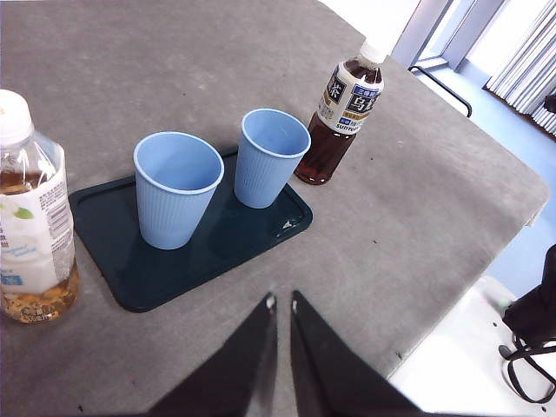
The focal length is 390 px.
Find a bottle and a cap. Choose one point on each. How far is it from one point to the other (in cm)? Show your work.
Bottle: pixel (39, 277), depth ≈ 29.8 cm
Cap: pixel (16, 125), depth ≈ 22.6 cm
Offset across the image ≈ 10.4 cm
Depth offset = 29.8 − 22.6 = 7.2 cm
Straight-line distance = √(offset across the image² + depth offset²) = √(10.4² + 7.2²) = 12.6 cm
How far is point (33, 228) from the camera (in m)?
0.26
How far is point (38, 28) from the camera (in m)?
0.61
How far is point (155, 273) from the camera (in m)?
0.41
